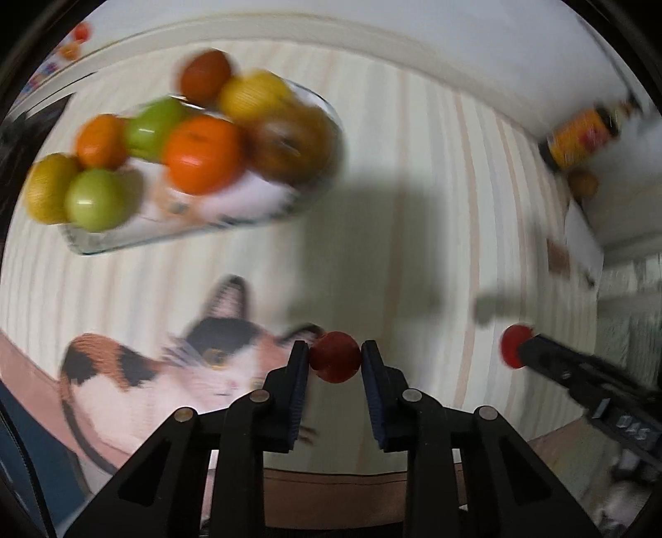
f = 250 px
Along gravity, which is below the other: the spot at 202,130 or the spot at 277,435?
the spot at 202,130
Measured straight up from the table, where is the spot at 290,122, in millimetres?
73 mm
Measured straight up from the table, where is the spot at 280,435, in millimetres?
119 mm
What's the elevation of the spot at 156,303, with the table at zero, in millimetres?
0 mm
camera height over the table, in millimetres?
187 mm
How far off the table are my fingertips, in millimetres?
55 mm
